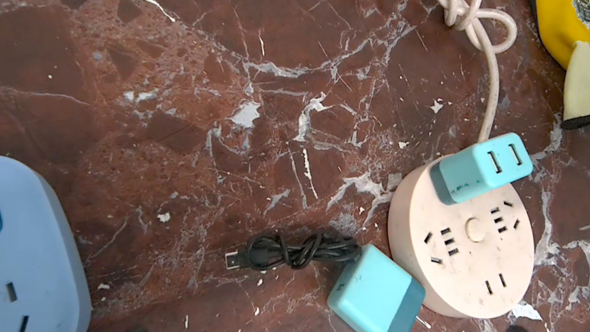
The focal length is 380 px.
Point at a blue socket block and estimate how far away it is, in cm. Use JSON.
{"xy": [375, 298], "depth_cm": 21.6}
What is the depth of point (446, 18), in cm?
33.8
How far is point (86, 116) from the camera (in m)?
0.218
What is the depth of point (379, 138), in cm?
28.4
